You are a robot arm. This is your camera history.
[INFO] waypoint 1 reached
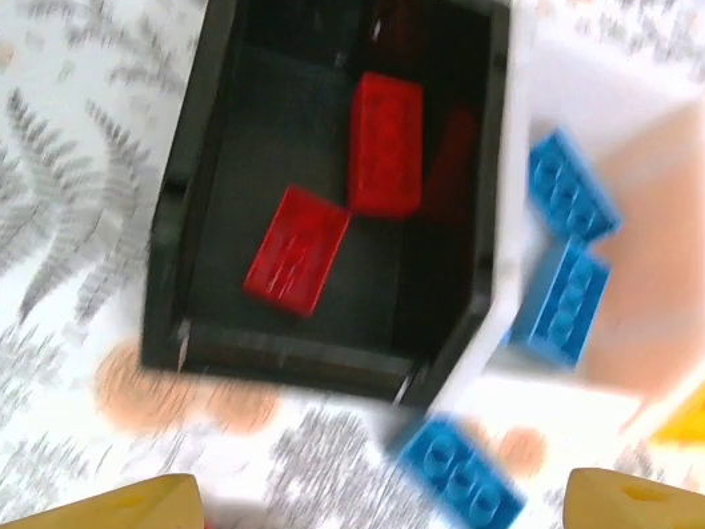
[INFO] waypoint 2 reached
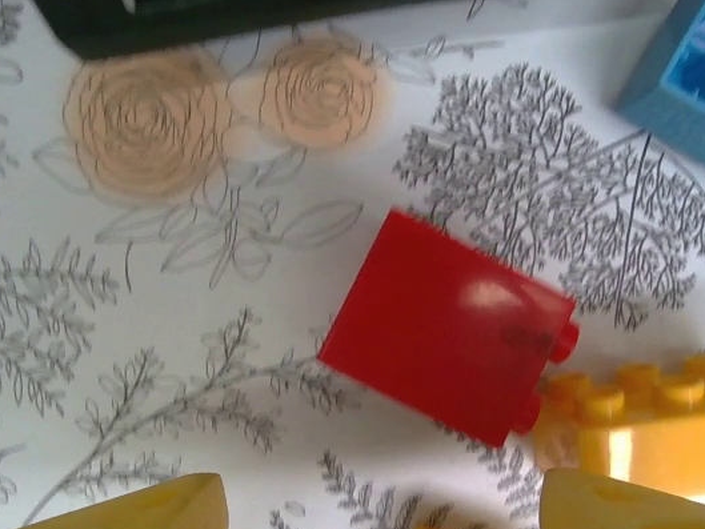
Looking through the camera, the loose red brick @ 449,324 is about 9.5 cm away.
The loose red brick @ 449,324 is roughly 3.8 cm across.
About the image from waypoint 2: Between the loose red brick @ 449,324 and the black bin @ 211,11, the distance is 7.2 cm.
